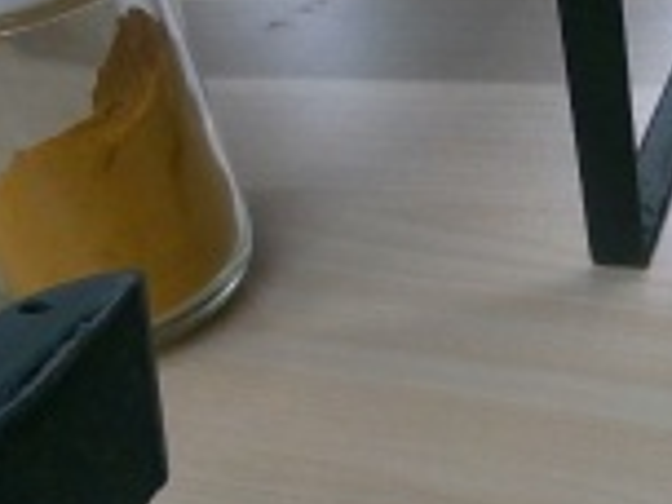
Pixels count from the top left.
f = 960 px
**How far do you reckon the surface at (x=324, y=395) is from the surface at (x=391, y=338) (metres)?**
0.023 metres.

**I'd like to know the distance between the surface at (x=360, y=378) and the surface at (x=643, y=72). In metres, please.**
0.171 metres.

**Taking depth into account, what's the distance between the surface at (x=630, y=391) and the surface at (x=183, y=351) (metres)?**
0.113 metres.

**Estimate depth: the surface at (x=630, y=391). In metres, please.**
0.201 metres.

